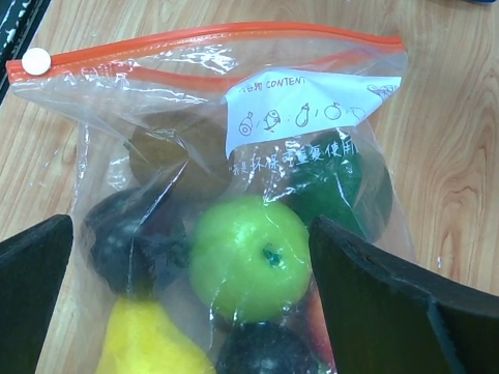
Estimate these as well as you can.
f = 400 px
> After mirroring the image left-to-right, which would appear higher, the red apple or the fruit near (248,250)?
the fruit
> Which direction in the camera image, right or left, would you advise sending the gripper so it ends up nearer the red apple?
right
> Suppose the gripper grabbed at its current spot and missed the red apple; from the camera's view, was the red apple to the left or right of the miss?
right
